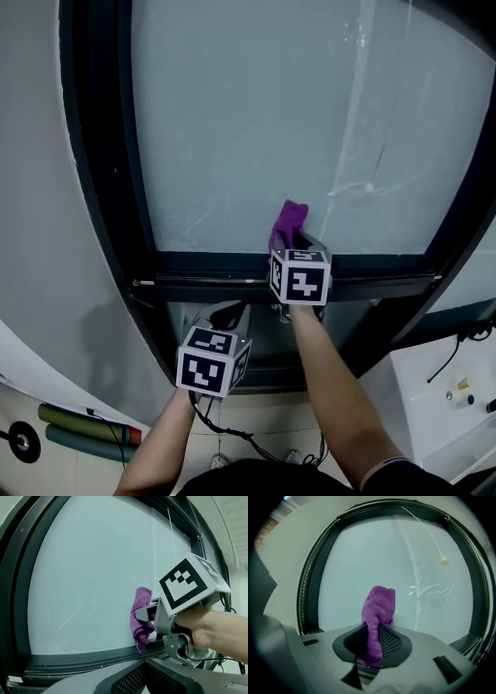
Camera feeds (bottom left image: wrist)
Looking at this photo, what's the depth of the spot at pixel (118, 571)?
about 29.6 centimeters
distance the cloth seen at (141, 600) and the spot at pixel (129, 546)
about 21.8 centimeters
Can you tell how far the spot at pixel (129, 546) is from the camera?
about 32.8 centimeters
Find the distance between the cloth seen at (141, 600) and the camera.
about 24.0 centimeters
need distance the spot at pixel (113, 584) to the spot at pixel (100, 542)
about 14.7 centimeters
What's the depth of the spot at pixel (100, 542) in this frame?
about 28.4 centimeters
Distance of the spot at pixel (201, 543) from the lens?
about 51.9 centimeters
